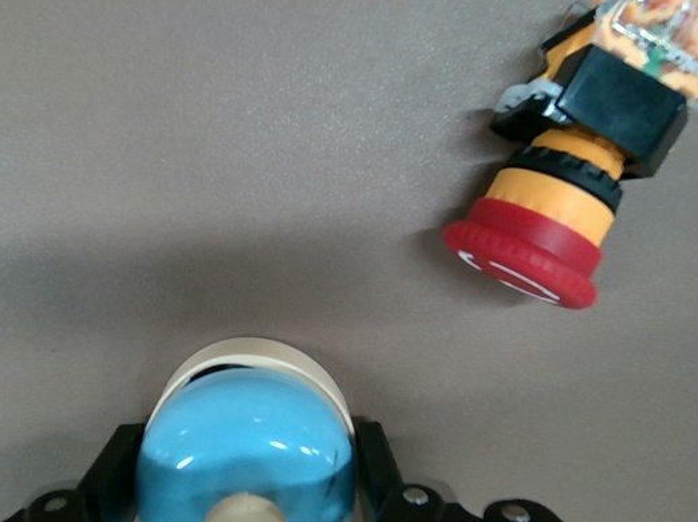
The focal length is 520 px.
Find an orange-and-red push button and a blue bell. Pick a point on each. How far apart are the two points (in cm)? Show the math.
Orange-and-red push button: pixel (548, 221), depth ≈ 11.5 cm
Blue bell: pixel (240, 450), depth ≈ 12.1 cm
Difference across the image ≈ 8.7 cm
Depth difference = 12.1 − 11.5 = 0.6 cm
Distance = √(difference across the image² + depth difference²) = √(8.7² + 0.6²) = 8.7 cm
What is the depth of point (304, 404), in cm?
13.0
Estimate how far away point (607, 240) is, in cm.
14.6
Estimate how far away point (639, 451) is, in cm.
15.3
